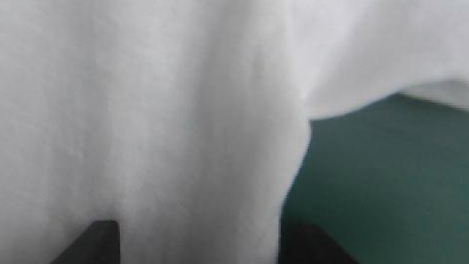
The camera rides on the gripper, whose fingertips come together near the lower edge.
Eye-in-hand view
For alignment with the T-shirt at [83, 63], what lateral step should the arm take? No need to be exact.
Left: 1 inch.
